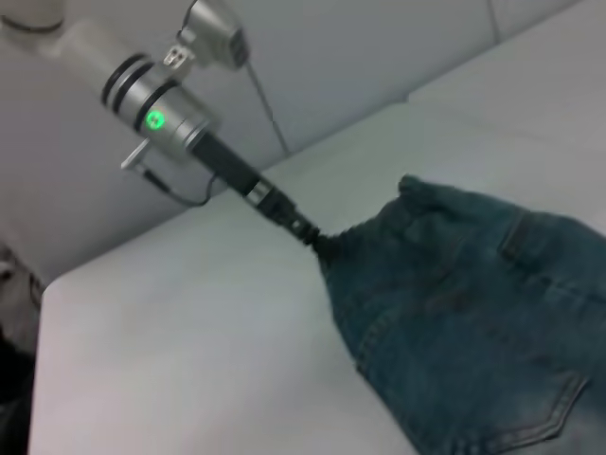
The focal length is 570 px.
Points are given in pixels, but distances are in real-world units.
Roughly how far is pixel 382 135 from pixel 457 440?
54.1 cm

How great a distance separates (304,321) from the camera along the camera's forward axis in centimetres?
51.4

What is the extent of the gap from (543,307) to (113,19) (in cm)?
61.8

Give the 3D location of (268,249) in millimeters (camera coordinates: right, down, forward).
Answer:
(-46, 24, 653)

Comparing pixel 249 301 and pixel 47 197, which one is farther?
pixel 47 197

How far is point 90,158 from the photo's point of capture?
2.585ft

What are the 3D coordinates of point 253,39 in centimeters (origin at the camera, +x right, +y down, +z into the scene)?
(-7.8, -26.5, 80.4)

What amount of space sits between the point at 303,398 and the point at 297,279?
0.162 m

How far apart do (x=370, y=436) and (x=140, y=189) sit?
56.4 centimetres

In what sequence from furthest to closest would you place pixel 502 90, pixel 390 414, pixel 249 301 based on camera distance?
pixel 502 90
pixel 249 301
pixel 390 414

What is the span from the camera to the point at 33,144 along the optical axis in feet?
2.478

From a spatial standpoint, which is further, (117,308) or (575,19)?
(575,19)

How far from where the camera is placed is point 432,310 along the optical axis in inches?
16.87

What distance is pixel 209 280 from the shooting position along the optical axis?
64.7cm

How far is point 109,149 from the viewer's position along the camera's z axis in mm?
792

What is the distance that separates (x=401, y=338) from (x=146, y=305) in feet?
1.139

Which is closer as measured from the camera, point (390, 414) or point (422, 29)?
point (390, 414)

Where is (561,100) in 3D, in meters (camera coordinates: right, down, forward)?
(0.300, -0.153, 0.691)

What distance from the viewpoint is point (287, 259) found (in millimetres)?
620

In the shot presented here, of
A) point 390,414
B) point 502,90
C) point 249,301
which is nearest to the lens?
point 390,414

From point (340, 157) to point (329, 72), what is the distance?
149mm

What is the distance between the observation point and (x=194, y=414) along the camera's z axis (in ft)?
1.531

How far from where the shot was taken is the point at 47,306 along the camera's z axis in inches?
29.67
